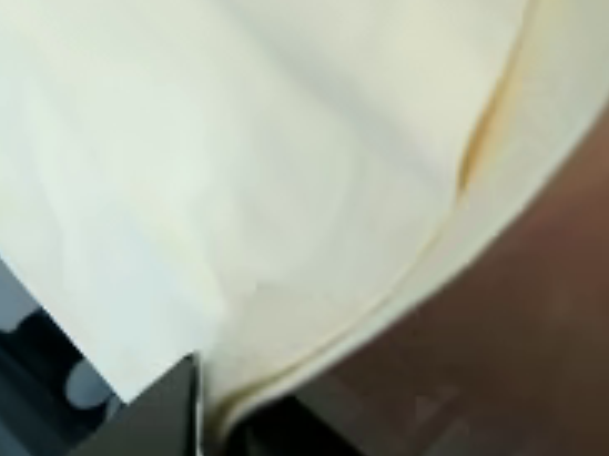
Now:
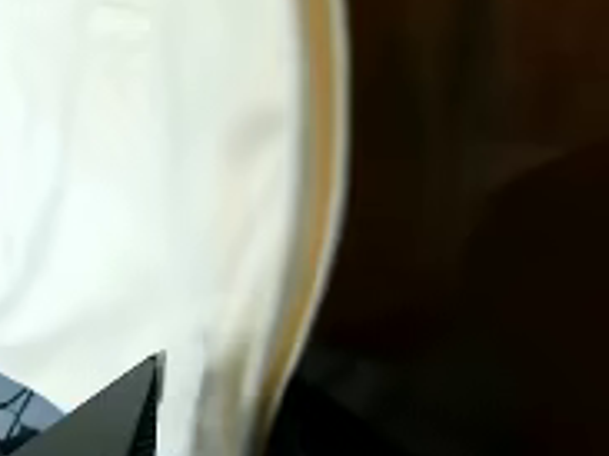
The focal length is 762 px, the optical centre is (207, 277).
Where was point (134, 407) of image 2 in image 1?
on the gripper
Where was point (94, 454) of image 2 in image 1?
on the gripper
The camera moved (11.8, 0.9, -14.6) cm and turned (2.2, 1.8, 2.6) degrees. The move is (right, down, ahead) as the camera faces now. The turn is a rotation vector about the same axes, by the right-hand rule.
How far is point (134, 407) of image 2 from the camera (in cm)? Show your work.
Same point in image 1: it moves with the camera, so can't triangulate
Depth by eye ≈ 13.5 cm
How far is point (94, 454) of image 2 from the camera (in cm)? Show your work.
Same point in image 1: it moves with the camera, so can't triangulate
Depth by eye ≈ 11.6 cm
